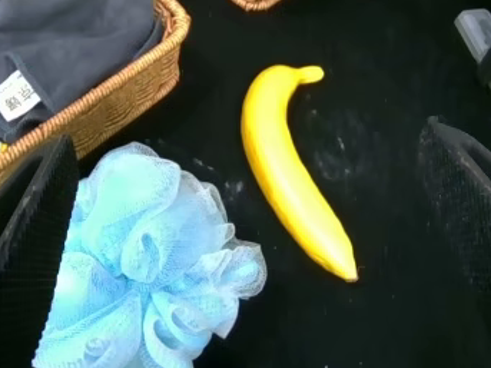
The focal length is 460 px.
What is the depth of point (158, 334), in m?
0.226
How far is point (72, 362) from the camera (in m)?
0.217
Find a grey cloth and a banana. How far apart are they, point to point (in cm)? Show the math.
Grey cloth: at (70, 23), depth ~ 34.0 cm
Banana: at (302, 211), depth ~ 33.3 cm
Gap in the image plane ~ 21.8 cm
Depth gap = 34.0 - 33.3 = 0.7 cm
Straight-line distance = sqrt(gap in the image plane**2 + depth gap**2) = sqrt(21.8**2 + 0.7**2) = 21.8 cm
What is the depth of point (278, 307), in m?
0.327
